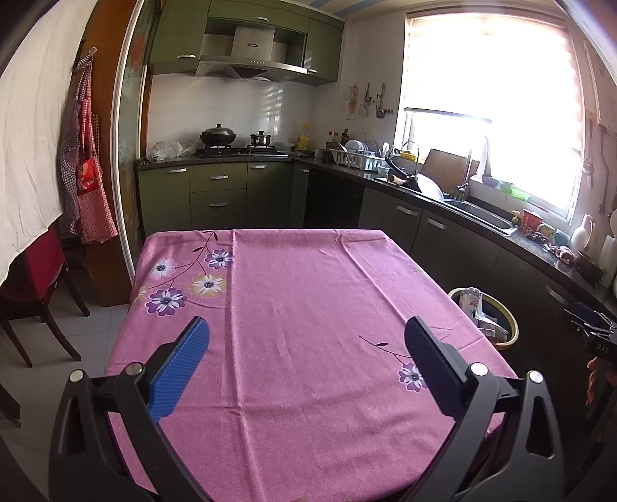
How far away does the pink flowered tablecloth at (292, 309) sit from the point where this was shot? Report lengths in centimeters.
It's 36.3 cm away.
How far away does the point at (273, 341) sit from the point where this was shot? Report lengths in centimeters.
It's 29.8 cm away.
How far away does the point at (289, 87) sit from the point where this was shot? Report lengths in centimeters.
It's 200.6 cm away.
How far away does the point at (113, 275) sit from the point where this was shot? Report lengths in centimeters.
It's 103.4 cm away.
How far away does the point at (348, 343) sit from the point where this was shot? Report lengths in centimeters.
It's 31.0 cm away.
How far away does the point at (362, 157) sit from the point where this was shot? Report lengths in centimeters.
It's 153.7 cm away.
